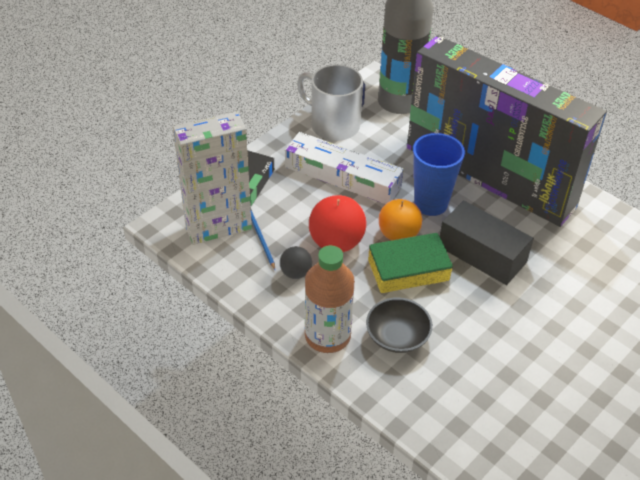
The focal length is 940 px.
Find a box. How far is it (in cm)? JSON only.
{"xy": [506, 128], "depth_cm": 136.5}
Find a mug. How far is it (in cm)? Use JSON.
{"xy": [334, 109], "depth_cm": 148.9}
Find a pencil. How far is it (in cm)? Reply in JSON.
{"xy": [262, 240], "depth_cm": 137.7}
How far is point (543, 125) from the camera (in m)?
1.32
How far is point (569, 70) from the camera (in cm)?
279.6
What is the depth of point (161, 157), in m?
2.51
